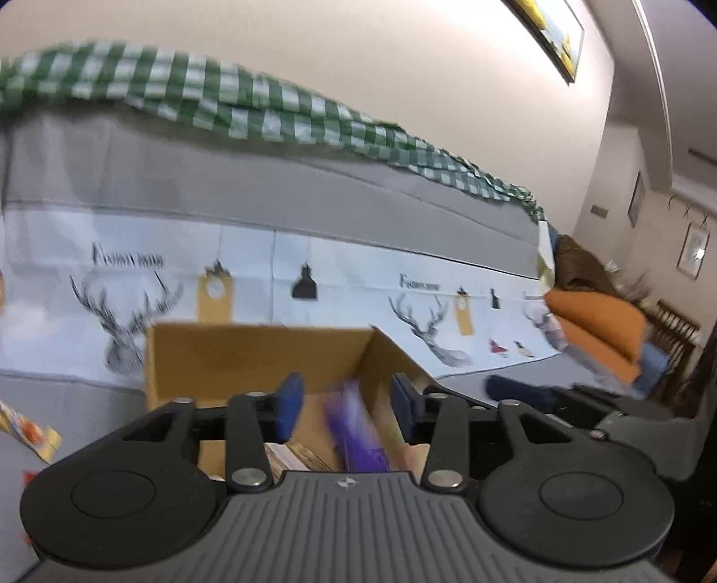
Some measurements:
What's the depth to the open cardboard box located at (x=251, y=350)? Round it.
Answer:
34 cm.
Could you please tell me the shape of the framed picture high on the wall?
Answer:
Rectangular
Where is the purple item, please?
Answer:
The purple item is in the open cardboard box.
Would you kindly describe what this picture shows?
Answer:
A black robotic gripper with blue fingertips is in front of an open cardboard box holding a few items, on a surface with grey cloth and a deer-patterned strip, in a room with pale walls.
